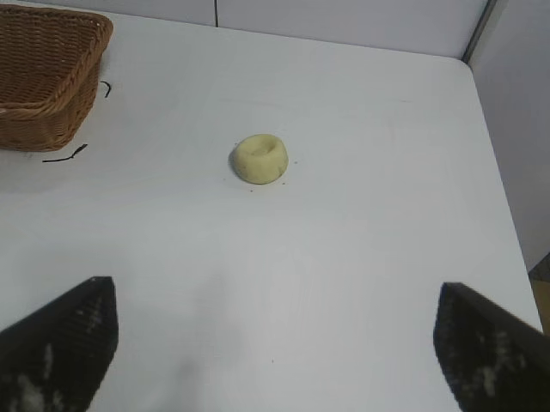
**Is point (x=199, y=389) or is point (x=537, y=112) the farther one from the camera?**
point (x=537, y=112)

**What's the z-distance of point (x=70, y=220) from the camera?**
44.3 centimeters

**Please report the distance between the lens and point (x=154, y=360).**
35.1 centimeters

